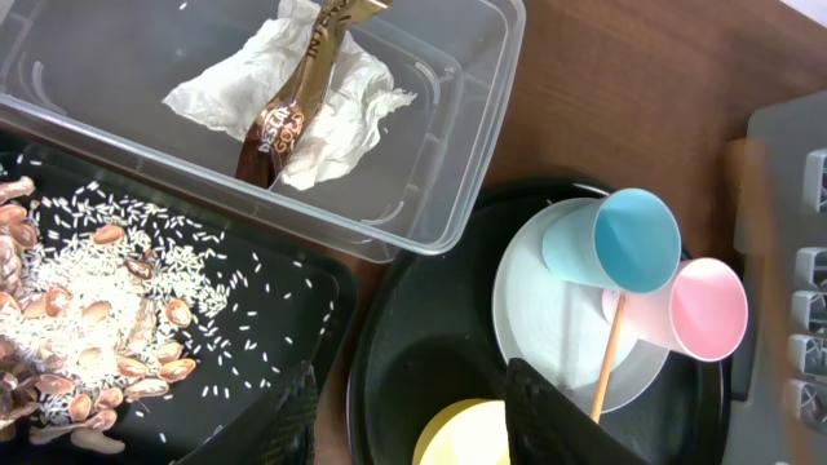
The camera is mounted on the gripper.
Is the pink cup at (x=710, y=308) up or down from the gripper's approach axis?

Go down.

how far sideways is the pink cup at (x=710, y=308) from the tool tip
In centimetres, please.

22.8 centimetres to the right, roughly.

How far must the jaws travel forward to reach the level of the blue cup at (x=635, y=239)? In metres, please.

The blue cup at (x=635, y=239) is 0.220 metres ahead.

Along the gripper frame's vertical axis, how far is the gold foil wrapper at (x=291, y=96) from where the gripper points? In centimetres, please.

You'd move 3.1 centimetres up.

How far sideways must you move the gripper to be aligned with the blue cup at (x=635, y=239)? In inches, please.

Approximately 6.8 inches to the right.

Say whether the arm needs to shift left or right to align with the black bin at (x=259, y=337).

Looks like left.

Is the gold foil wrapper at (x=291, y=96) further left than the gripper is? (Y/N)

Y.

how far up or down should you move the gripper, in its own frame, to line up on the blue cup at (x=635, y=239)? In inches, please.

Move 3.0 inches down.

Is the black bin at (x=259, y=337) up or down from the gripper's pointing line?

The gripper should go down.

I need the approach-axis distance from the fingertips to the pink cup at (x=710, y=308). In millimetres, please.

About 192 millimetres along the axis.

